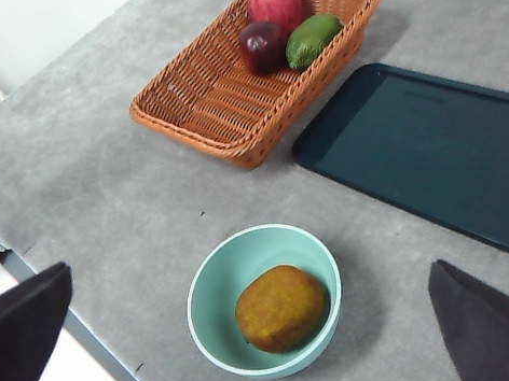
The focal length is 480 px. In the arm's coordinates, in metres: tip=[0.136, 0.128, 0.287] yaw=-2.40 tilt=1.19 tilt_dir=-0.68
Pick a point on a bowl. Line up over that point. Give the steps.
Bowl: pixel (216, 332)
Where the gripper would land: below the image
Offset right in the image ≈ -0.111 m
Offset up in the image ≈ 0.108 m
Image right, in the arm's axes = (cos(yaw), sin(yaw)) = (cos(-2.40), sin(-2.40)) = (-0.737, -0.675)
Image up, in the arm's axes = (-sin(yaw), cos(yaw)) = (0.675, -0.737)
Move = offset right * image right + offset up * image up = -0.111 * (-0.737, -0.675) + 0.108 * (0.675, -0.737) = (0.155, -0.005) m
New position = tip + move = (0.136, 0.128) + (0.155, -0.005) = (0.291, 0.123) m
Length of the move = sqrt(0.155^2 + (-0.005)^2) = 0.155 m
Lined up already (within 0.02 m)? 0.155 >= 0.02, so no
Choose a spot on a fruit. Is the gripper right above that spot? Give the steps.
Fruit: pixel (283, 308)
Where the gripper would land: below the image
Offset right in the image ≈ -0.054 m
Offset up in the image ≈ 0.114 m
Image right, in the arm's axes = (cos(yaw), sin(yaw)) = (cos(-2.40), sin(-2.40)) = (-0.737, -0.675)
Image up, in the arm's axes = (-sin(yaw), cos(yaw)) = (0.675, -0.737)
Move = offset right * image right + offset up * image up = -0.054 * (-0.737, -0.675) + 0.114 * (0.675, -0.737) = (0.117, -0.048) m
New position = tip + move = (0.136, 0.128) + (0.117, -0.048) = (0.253, 0.080) m
Length of the move = sqrt(0.117^2 + (-0.048)^2) = 0.126 m
Lined up (within 0.02 m)? 0.126 >= 0.02, so no
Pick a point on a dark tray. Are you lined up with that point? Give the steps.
Dark tray: pixel (456, 155)
Where the gripper would land: below the image
Offset right in the image ≈ 0.109 m
Offset up in the image ≈ 0.260 m
Image right, in the arm's axes = (cos(yaw), sin(yaw)) = (cos(-2.40), sin(-2.40)) = (-0.737, -0.675)
Image up, in the arm's axes = (-sin(yaw), cos(yaw)) = (0.675, -0.737)
Move = offset right * image right + offset up * image up = 0.109 * (-0.737, -0.675) + 0.260 * (0.675, -0.737) = (0.095, -0.265) m
New position = tip + move = (0.136, 0.128) + (0.095, -0.265) = (0.231, -0.137) m
Length of the move = sqrt(0.095^2 + (-0.265)^2) = 0.282 m
Lined up (within 0.02 m)? 0.282 >= 0.02, so no
